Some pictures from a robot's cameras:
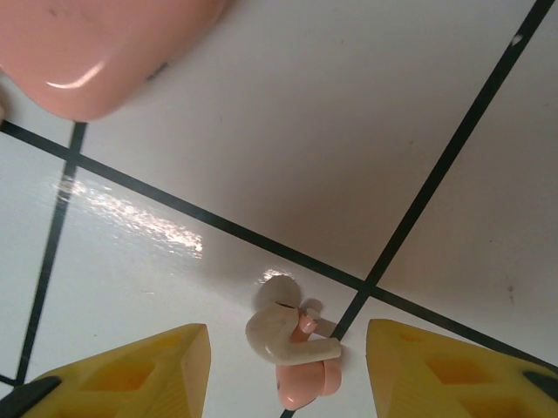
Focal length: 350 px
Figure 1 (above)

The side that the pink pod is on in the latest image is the left.
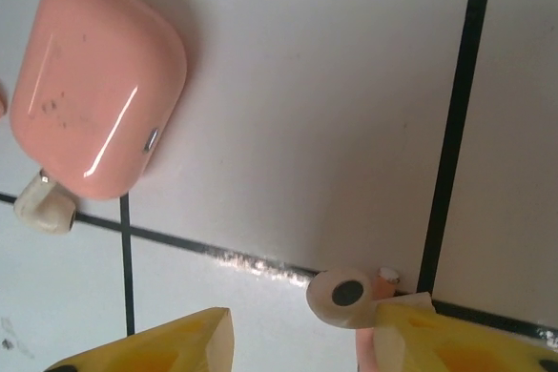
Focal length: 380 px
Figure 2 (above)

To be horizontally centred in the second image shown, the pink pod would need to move left.
